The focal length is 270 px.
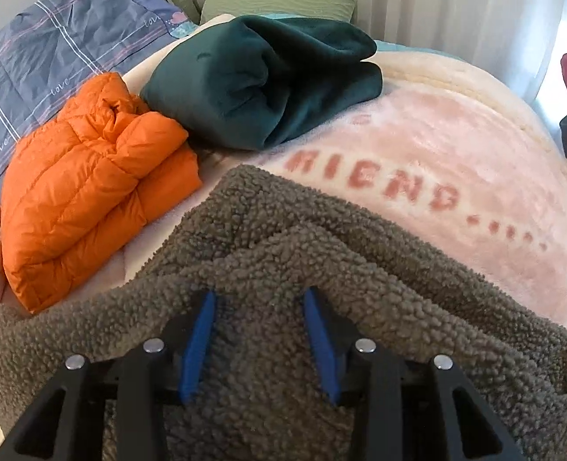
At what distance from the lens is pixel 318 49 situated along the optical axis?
0.791 feet

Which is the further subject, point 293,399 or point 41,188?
point 41,188

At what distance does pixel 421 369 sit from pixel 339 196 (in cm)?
15.9

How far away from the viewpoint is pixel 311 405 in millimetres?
93

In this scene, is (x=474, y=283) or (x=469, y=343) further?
(x=474, y=283)

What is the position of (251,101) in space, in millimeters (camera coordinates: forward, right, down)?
(230, -27, -120)

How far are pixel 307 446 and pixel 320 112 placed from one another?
282 millimetres

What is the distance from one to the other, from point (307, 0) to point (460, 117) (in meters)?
0.716

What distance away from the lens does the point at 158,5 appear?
62.5cm

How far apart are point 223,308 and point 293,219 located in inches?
2.46

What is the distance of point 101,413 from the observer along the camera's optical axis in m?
0.057

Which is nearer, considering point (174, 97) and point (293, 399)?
point (293, 399)

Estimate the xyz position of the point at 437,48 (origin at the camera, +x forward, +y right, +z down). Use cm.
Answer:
(66.0, 55.1, -61.7)

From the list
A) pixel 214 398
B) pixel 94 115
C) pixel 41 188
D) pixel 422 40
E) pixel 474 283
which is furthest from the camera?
pixel 422 40

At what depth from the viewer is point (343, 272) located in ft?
0.424

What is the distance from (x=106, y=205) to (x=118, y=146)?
0.174 ft

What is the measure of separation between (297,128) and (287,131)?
0.014 m

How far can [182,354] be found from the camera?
7.9cm

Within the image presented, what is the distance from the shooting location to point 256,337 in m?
0.115

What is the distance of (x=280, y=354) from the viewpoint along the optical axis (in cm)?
10.9

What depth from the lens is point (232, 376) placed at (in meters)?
0.102

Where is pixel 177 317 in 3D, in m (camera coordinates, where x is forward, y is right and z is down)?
(0.099, -0.043, 0.036)

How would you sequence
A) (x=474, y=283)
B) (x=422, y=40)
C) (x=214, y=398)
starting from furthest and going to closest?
(x=422, y=40) → (x=474, y=283) → (x=214, y=398)
